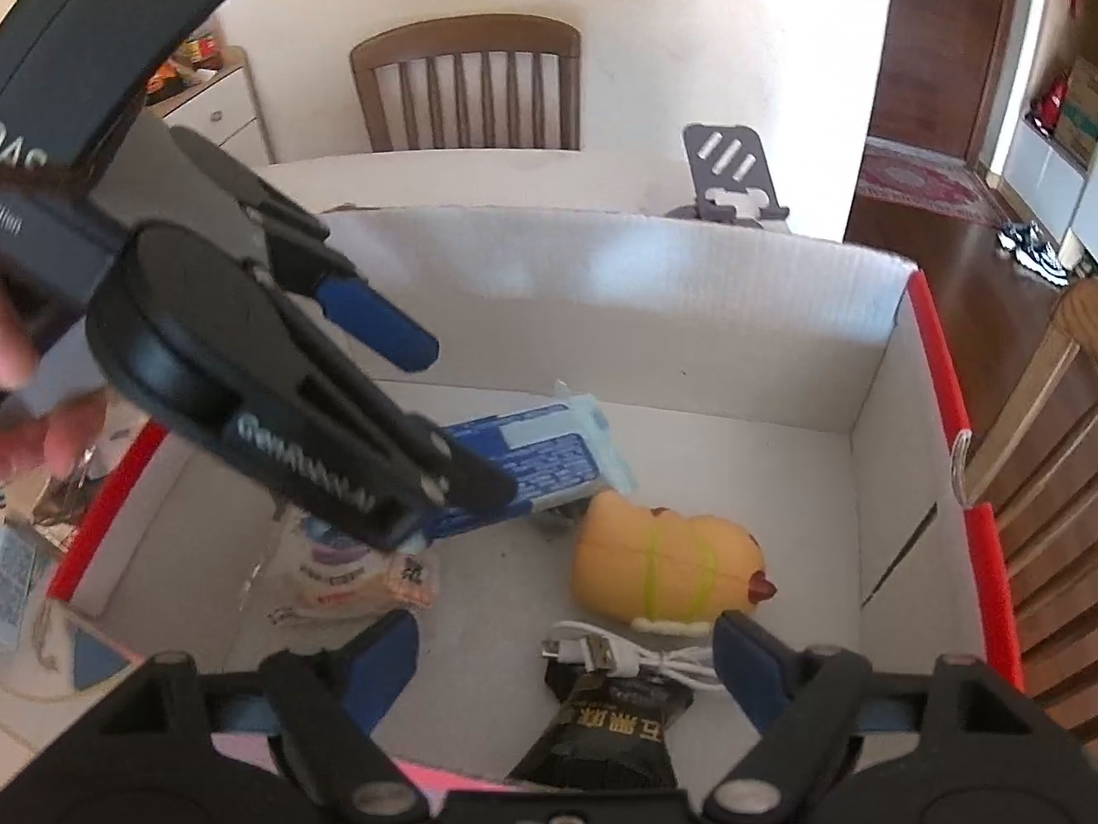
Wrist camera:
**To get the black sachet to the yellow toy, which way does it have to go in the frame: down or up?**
up

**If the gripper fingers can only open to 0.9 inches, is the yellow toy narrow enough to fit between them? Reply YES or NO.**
NO.

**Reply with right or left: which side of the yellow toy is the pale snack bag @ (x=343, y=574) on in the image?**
left

